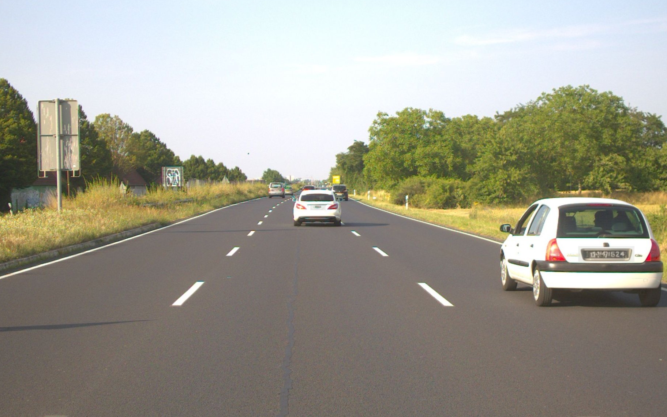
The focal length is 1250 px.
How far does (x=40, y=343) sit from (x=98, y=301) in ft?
15.1

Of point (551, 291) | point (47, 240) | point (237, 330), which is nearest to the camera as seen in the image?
point (237, 330)

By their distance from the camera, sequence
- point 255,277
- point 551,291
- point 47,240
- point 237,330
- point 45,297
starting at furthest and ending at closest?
1. point 47,240
2. point 255,277
3. point 45,297
4. point 551,291
5. point 237,330

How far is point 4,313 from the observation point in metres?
15.2

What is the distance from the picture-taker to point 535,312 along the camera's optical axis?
51.5 ft

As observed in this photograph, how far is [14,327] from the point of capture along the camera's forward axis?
1389cm

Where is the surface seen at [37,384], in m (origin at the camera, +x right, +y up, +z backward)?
(-2.32, -1.37, -9.82)

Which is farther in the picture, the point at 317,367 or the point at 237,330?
the point at 237,330

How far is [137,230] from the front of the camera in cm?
3941

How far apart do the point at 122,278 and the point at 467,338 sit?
30.9ft

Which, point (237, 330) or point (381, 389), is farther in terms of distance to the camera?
point (237, 330)

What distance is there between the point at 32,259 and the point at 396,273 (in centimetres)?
724

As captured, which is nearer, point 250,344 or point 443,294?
point 250,344

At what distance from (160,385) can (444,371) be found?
2497mm

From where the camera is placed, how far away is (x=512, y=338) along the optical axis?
513 inches

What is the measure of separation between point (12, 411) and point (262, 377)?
2244mm

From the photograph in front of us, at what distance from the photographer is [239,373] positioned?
10.4 m

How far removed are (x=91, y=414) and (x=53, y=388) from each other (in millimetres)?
960

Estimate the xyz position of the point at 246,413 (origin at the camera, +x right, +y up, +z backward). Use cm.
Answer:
(-61, -141, -869)

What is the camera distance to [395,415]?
336 inches

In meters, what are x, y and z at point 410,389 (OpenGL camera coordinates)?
(0.59, -1.39, -9.67)

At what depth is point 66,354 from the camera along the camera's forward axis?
11.7m

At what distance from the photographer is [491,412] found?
8740 mm
